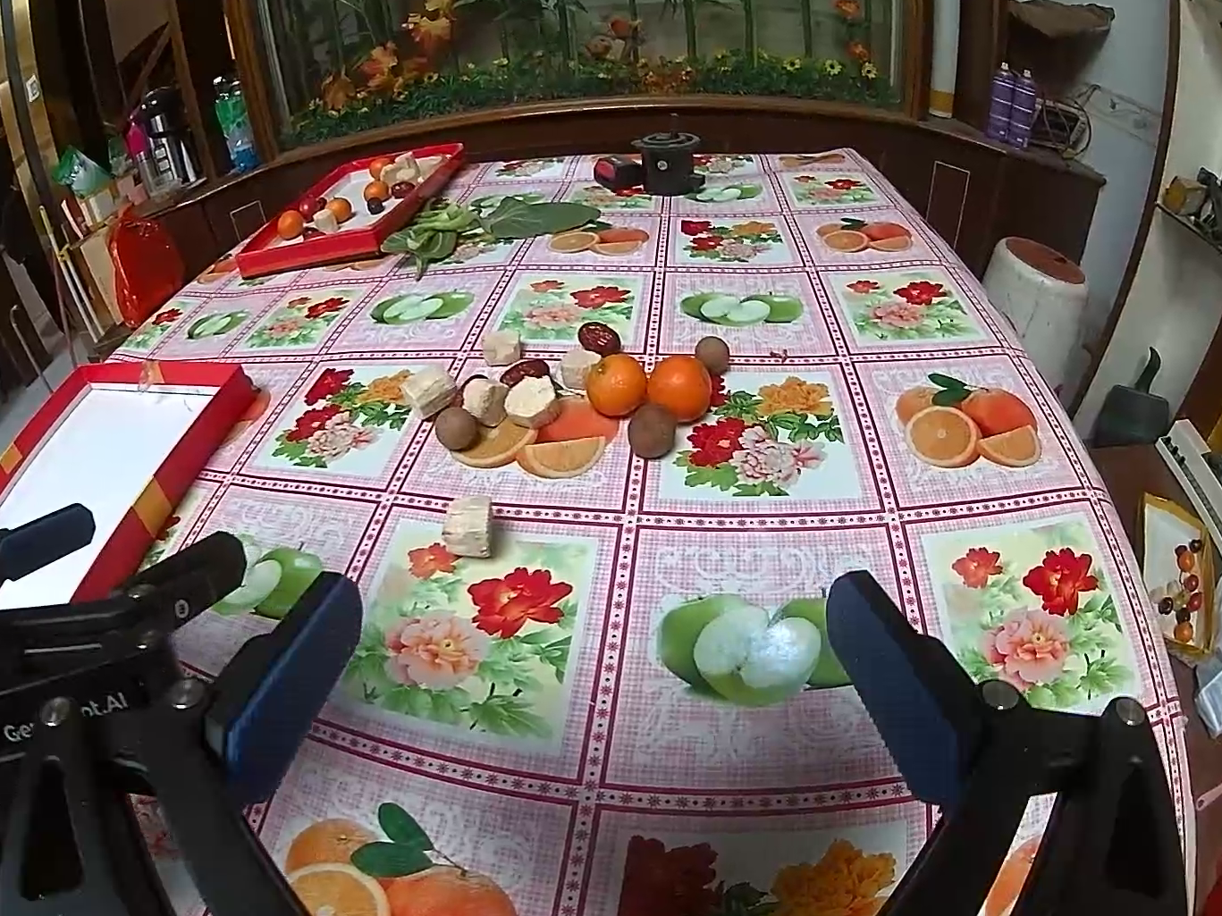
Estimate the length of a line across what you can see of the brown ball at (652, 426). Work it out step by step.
Real size ≈ 2.3 cm
Opposite edges: (652, 403), (652, 458)
Size in the image = 458 - 403 = 55 px
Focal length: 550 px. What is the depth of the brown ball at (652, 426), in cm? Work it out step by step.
Depth = focal length · real size / size in the image = 550 · 2.3 / 55 = 23.0 cm
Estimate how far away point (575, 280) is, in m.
0.364
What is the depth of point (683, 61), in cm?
99.3
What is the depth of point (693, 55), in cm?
98.8
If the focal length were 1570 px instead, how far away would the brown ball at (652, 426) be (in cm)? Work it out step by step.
Depth = focal length · real size / size in the image = 1570 · 2.3 / 55 = 65.7 cm
